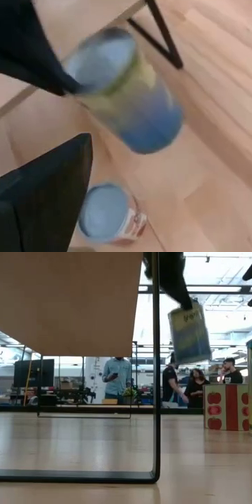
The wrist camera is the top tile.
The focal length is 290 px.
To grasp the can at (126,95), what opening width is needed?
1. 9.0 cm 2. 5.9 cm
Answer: 2
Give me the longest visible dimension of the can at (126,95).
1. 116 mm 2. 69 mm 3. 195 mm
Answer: 1
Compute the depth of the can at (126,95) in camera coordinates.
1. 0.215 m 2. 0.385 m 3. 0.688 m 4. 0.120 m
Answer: 1
